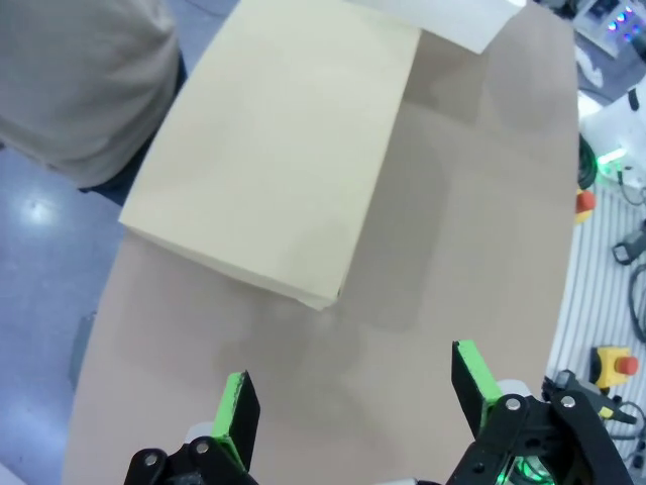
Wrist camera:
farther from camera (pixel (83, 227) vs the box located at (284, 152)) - pixel (83, 227)
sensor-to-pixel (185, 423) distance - 15.4 inches
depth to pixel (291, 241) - 12.6 inches
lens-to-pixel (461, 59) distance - 20.3 inches
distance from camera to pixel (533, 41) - 21.4 inches
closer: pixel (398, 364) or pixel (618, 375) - pixel (398, 364)
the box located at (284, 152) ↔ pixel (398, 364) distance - 11.0 inches
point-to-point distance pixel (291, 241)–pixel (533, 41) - 24.5 inches
